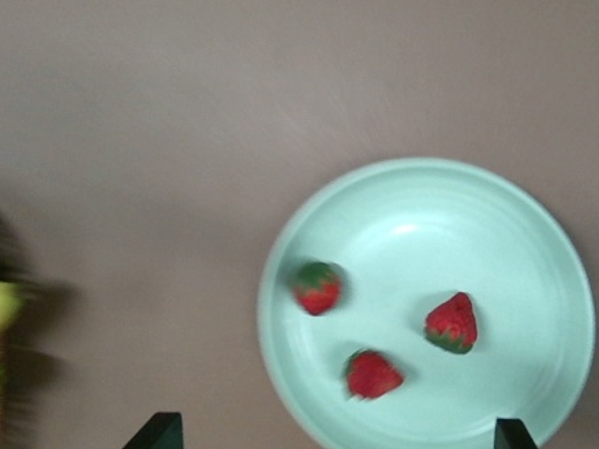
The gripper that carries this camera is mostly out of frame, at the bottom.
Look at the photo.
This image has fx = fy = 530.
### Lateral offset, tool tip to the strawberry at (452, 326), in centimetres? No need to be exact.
6 centimetres to the right

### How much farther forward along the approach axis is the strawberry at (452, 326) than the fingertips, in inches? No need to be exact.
6 inches

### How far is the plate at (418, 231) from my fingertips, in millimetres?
187 millimetres

